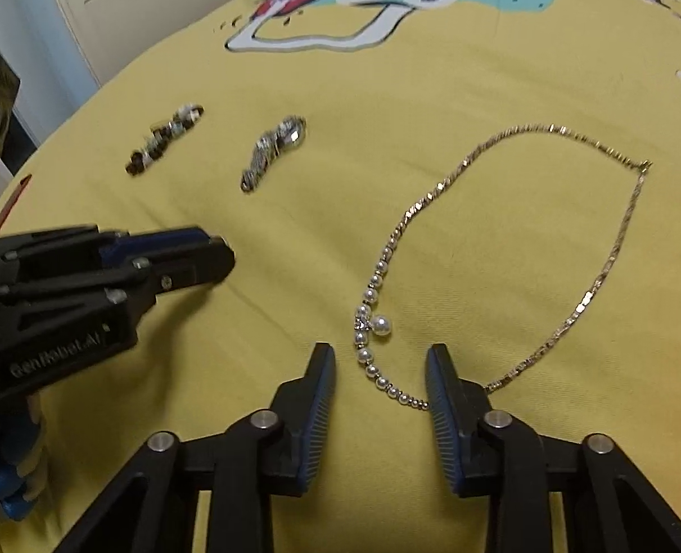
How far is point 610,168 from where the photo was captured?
0.12 m

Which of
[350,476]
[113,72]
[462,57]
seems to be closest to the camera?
[350,476]

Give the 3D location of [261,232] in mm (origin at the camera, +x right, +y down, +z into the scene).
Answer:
(-37, -21, 161)

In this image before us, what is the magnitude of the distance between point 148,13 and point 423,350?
4.176 ft

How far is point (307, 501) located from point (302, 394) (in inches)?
1.67

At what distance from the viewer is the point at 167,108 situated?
27.9 cm

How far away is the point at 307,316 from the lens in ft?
0.43

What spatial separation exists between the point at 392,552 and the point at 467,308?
8.8cm

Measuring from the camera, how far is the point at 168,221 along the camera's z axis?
0.19 metres

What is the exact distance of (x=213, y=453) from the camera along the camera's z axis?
2.71 inches

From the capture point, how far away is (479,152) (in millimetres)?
148

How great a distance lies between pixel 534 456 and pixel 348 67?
0.26 metres

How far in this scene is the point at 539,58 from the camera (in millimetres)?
187

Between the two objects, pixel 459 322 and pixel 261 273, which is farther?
pixel 261 273

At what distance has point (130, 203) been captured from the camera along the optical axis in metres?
0.21

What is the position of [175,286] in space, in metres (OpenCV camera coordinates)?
(-0.069, 0.005, 0.134)

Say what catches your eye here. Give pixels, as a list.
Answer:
- long gold-toned chain necklace [606, 270]
